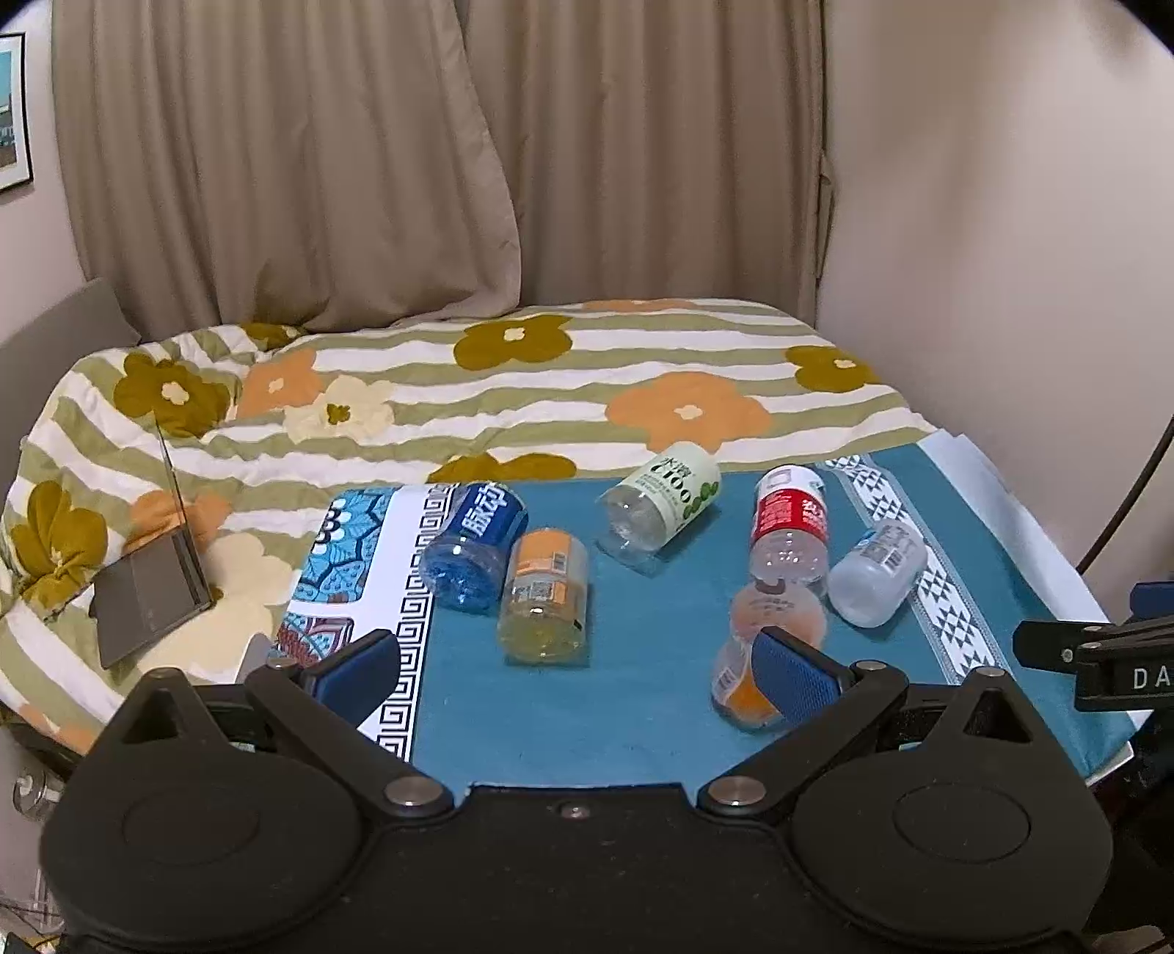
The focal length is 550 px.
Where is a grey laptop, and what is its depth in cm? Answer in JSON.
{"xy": [151, 595], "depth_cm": 64.0}
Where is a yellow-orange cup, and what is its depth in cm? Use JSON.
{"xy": [545, 599], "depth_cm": 34.2}
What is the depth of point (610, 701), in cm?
34.6
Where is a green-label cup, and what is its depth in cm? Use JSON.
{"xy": [661, 500], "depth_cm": 41.3}
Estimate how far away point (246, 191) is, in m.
1.093
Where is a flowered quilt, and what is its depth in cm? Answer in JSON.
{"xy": [514, 382], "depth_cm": 104.2}
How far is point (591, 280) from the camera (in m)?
1.461
